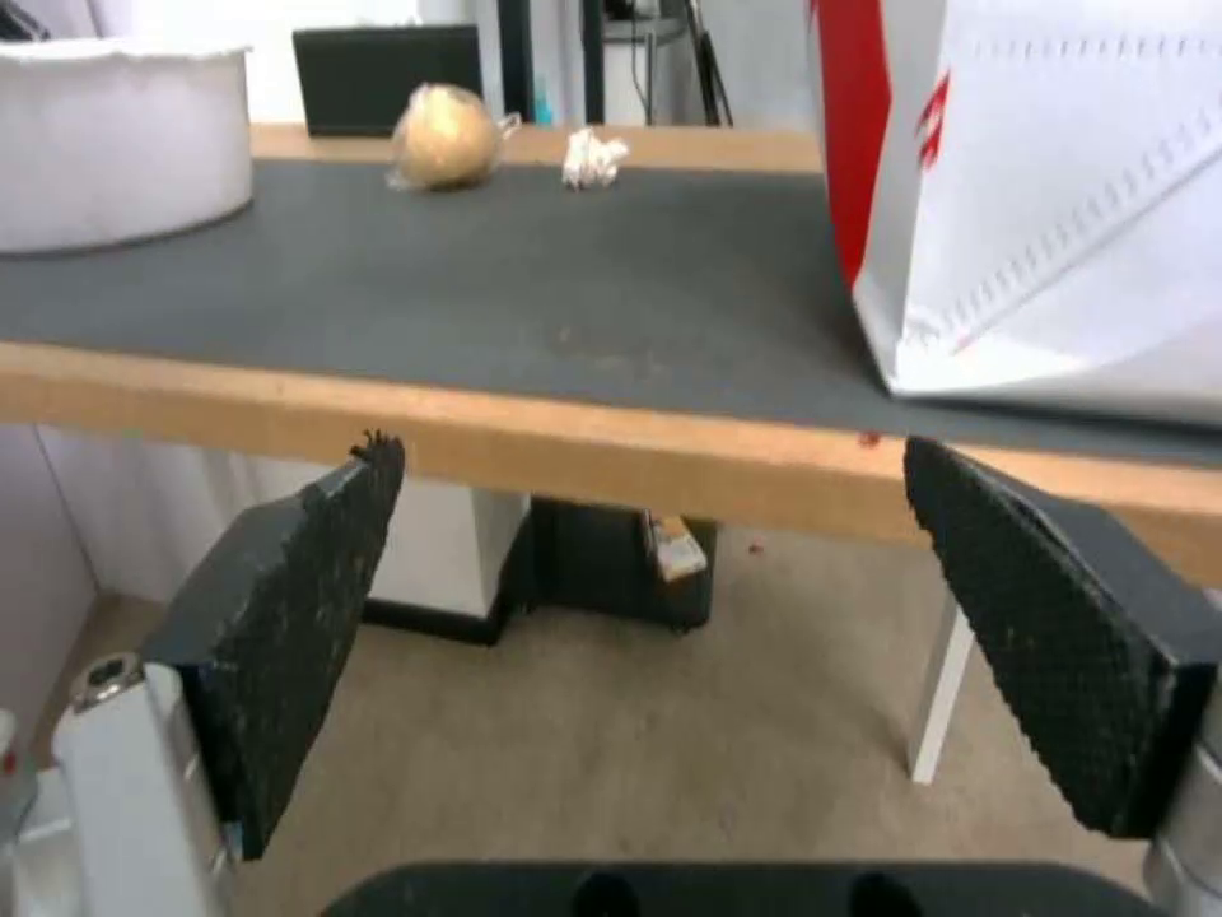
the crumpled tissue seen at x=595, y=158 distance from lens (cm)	53.4
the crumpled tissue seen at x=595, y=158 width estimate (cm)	4.8
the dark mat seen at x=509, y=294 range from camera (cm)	35.5
